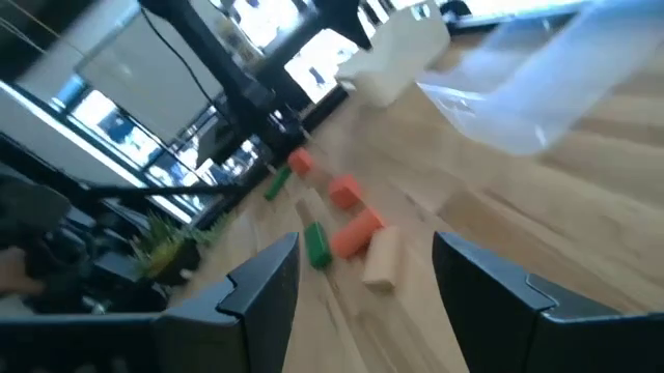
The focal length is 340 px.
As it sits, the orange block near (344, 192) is 27 millimetres tall.
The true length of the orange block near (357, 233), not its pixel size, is 65 millimetres.
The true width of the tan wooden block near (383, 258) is 34 millimetres.
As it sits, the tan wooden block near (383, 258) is 16 millimetres tall.
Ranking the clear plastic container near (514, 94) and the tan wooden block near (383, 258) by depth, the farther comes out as the tan wooden block.
